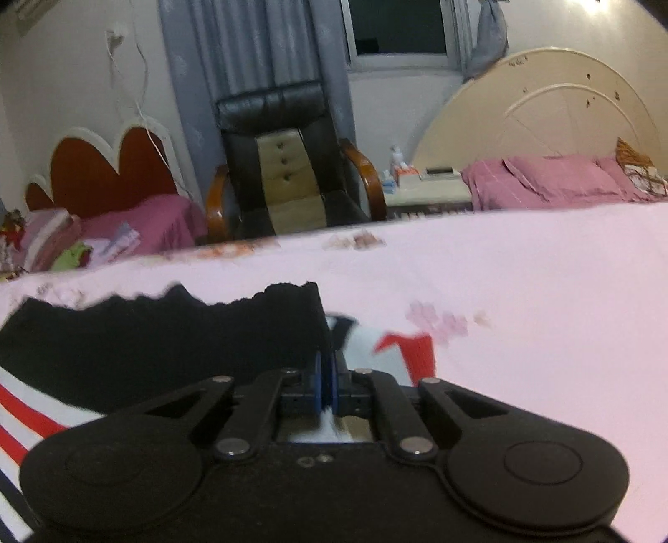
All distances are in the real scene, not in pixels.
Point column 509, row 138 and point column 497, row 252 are 144.7 cm apart.
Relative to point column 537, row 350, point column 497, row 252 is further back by 8.4 cm.
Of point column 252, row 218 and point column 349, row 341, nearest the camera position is point column 349, row 341.
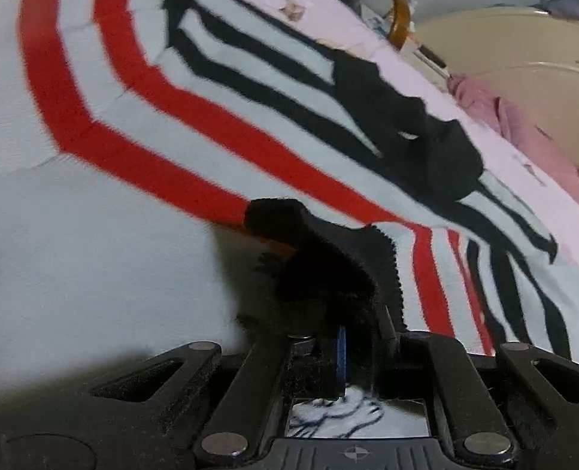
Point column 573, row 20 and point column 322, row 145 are 173.3 cm apart.
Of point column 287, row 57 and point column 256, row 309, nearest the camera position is point column 256, row 309.
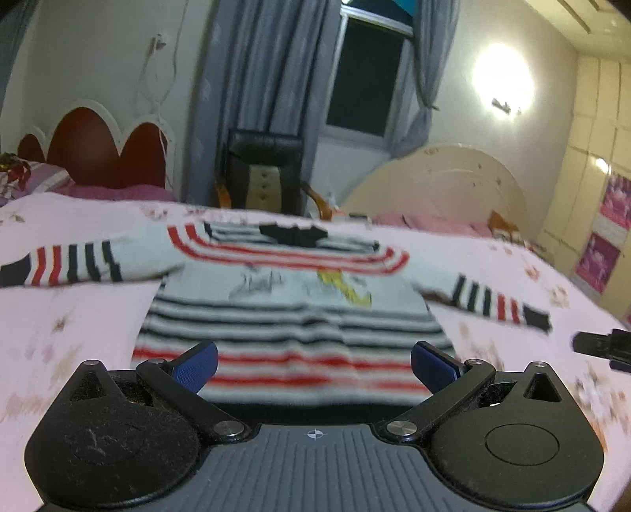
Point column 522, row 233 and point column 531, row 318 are 257.7 cm apart.
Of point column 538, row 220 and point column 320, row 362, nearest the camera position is point column 320, row 362.
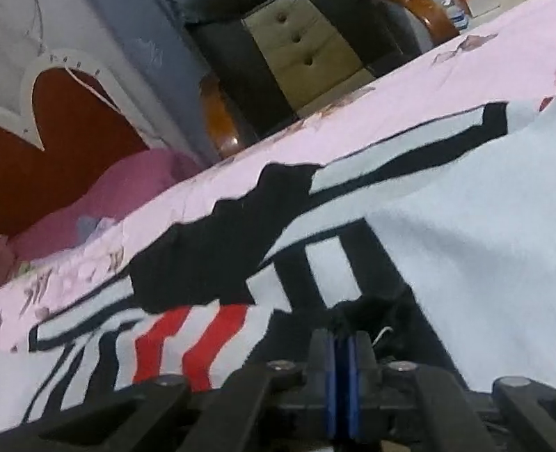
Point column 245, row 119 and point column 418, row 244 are 121.0 cm apart.
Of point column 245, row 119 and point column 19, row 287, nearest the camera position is point column 19, row 287.
